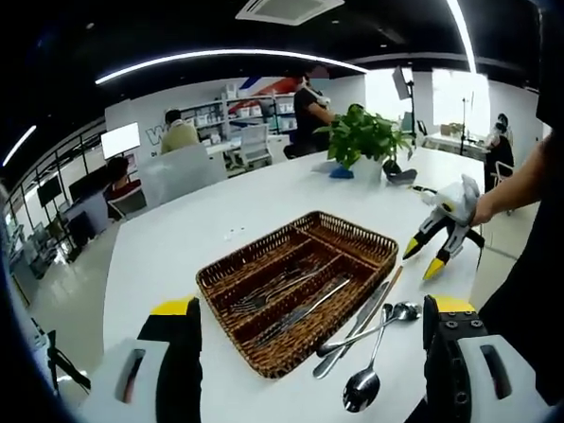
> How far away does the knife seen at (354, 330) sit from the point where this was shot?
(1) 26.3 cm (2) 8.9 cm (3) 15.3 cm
1
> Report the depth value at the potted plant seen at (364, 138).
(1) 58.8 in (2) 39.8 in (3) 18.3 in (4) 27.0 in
4
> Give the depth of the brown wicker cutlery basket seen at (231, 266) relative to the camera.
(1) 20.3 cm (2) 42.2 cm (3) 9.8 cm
2
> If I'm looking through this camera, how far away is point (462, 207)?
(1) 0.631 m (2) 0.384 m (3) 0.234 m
3
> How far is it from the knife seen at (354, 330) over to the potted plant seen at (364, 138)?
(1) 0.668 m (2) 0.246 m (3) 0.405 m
1
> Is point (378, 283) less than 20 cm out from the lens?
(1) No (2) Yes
1
